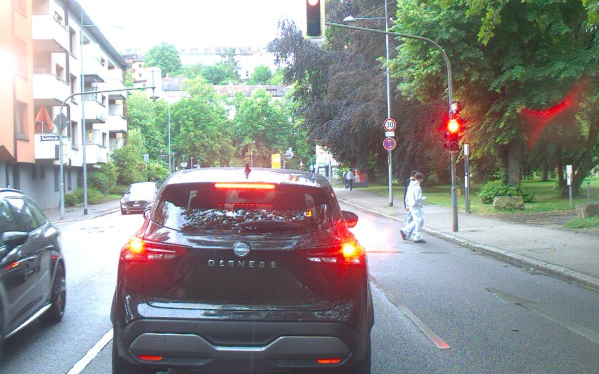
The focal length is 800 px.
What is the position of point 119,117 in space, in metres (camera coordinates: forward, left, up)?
(64.98, 14.71, 5.37)

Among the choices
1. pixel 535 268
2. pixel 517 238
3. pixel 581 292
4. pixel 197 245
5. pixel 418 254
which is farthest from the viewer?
pixel 517 238

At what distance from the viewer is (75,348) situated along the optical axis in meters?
7.23

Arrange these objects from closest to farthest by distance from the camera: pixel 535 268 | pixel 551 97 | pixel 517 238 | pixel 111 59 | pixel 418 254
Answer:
pixel 535 268
pixel 418 254
pixel 517 238
pixel 551 97
pixel 111 59

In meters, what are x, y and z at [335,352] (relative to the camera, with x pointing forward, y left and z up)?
(5.13, -0.23, -1.01)

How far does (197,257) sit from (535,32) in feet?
99.1

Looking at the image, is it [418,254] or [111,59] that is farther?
[111,59]

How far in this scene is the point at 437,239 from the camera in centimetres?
2121

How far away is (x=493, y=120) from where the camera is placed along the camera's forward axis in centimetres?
3404

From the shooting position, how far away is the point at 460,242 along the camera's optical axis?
2041 cm

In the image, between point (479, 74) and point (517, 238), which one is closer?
point (517, 238)

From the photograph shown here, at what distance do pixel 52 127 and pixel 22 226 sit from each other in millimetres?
32664

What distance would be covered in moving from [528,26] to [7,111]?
71.9ft

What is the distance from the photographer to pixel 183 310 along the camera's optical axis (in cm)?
492

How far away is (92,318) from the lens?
8935 mm

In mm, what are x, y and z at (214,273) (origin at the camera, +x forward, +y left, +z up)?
(5095, 536, -524)

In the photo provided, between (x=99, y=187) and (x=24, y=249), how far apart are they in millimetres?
46392

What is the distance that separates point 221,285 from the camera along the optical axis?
5.09 meters

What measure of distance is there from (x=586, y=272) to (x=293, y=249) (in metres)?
9.11

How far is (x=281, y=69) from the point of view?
64595 mm

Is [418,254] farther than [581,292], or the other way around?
[418,254]

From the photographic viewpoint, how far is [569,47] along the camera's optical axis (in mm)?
38292

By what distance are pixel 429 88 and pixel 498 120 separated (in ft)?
11.5
